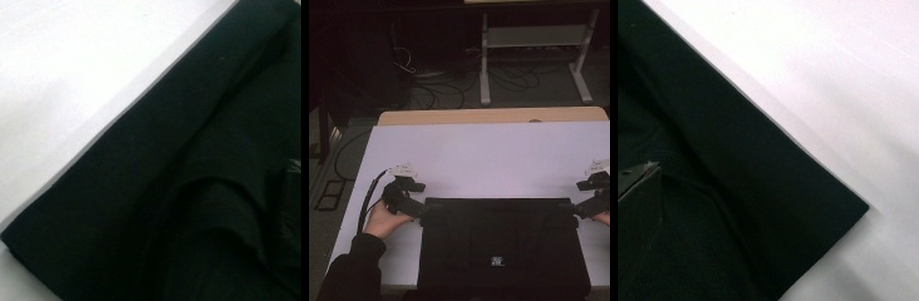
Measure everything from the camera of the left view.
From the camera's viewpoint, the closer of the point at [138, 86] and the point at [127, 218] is the point at [127, 218].
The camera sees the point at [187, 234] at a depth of 12.4 cm.
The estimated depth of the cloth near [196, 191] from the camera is 13.7 cm.
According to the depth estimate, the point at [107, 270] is 13.0 cm from the camera.
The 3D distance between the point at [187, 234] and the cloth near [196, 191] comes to 2.1 cm.
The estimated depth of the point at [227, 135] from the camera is 16.2 cm.
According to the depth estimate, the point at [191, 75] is 20.1 cm from the camera.
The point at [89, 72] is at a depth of 18.8 cm.
